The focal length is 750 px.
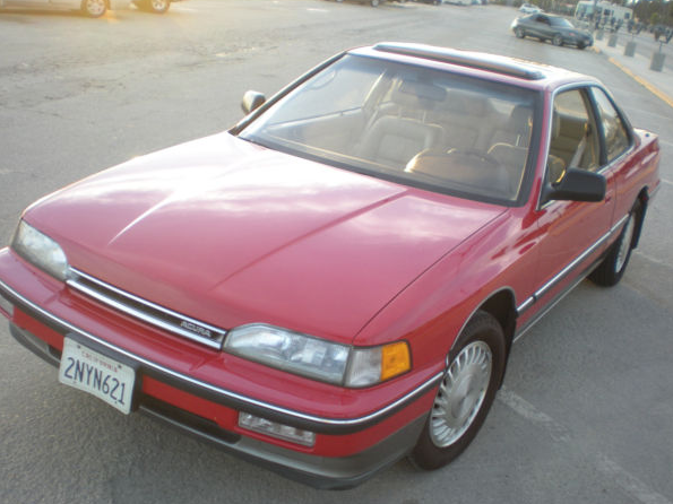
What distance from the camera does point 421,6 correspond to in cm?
6174

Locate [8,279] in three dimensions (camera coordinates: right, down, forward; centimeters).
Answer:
(-125, 11, 286)

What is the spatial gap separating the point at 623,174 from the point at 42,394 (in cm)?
361

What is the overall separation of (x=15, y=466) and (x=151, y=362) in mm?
748

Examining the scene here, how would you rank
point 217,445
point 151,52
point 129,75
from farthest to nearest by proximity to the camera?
1. point 151,52
2. point 129,75
3. point 217,445

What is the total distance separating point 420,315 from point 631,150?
3160 millimetres

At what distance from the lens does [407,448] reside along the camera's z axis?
2638 millimetres

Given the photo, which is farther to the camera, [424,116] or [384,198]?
[424,116]

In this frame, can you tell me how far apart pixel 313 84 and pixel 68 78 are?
7.46 m

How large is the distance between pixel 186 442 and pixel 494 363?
1.33 meters

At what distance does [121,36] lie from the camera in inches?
618

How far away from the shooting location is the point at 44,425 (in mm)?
2980

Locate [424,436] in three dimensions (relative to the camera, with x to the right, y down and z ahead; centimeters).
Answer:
(33, 70, 284)

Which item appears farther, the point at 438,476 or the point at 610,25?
the point at 610,25

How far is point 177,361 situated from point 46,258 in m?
0.77

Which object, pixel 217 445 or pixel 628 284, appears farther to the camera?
pixel 628 284

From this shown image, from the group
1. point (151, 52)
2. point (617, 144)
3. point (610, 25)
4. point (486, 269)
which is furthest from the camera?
point (610, 25)

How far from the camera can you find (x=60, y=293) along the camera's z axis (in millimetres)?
2742

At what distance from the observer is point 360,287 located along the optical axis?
255 centimetres

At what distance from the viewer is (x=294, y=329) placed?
239 cm

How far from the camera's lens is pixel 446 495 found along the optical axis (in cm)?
293

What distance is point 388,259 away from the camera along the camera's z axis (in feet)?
8.99

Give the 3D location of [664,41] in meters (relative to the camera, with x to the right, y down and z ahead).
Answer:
(29.78, -19.15, 68.30)
